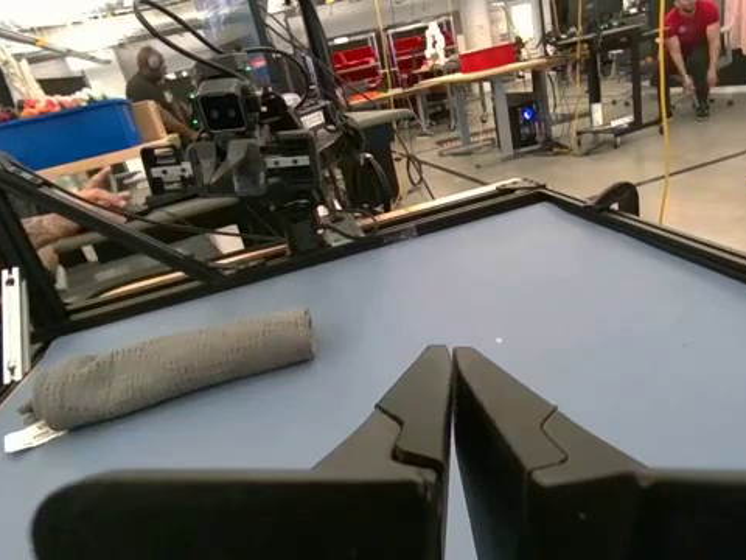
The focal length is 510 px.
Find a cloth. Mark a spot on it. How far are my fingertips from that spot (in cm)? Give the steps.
Where the fingertips would meet: pixel (446, 368), depth: about 10.9 cm
Cloth: pixel (97, 388), depth: about 41.7 cm
Forward = object depth - fingertip depth = 41.7 - 10.9 = 30.8 cm
Right of the fingertips: about -26.0 cm
Down from the fingertips: about 6.9 cm
Straight-line distance = sqrt(forward^2 + right^2 + down^2) = sqrt(30.8^2 + (-26.0)^2 + 6.9^2) = 40.9 cm
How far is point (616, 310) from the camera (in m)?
0.445
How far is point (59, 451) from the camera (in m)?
0.419
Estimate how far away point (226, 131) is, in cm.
53.8
